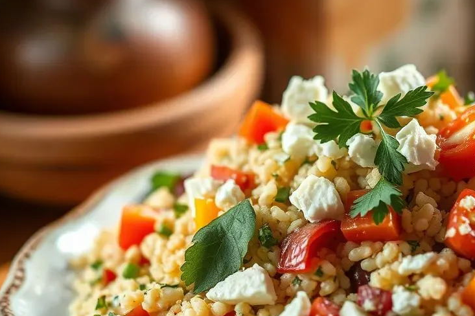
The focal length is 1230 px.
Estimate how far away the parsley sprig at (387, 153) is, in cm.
41.4
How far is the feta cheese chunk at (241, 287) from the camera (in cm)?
39.6
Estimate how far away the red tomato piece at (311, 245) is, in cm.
40.2
